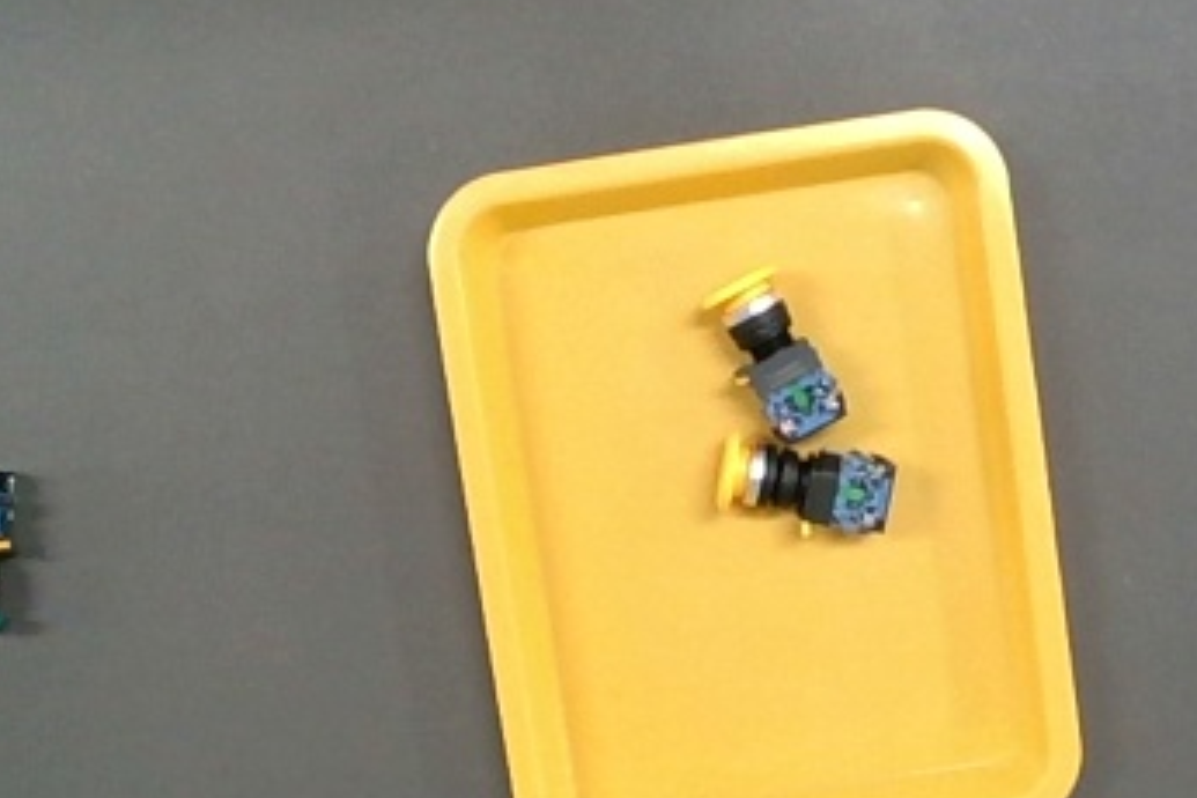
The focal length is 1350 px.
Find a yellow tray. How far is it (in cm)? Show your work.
Position in the image: (726, 688)
Endpoints: (473, 540), (1043, 459)
Span in pixels = √((1043 - 473)² + (540 - 459)²) = 576 px
Actual span ≈ 26.6 cm
Depth = focal length · actual span / span in pixels = 1350 · 26.6 / 576 = 62.3 cm
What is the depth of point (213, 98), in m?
0.642
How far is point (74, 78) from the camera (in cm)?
64.4
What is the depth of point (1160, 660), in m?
0.644
